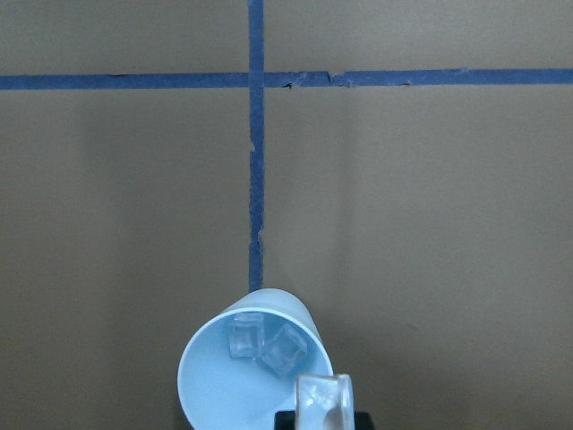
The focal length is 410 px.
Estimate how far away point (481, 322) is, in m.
0.276
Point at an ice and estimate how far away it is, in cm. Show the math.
Position in the image: (325, 399)
Edge pixels: (297, 401), (353, 401)
Apparent span = 353 - 297 = 56 px
Physical span ≈ 1.9 cm
Depth = focal length × physical span / apparent span = 410 × 1.9 / 56 = 13.9 cm
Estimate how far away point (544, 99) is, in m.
0.264
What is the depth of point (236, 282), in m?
0.285
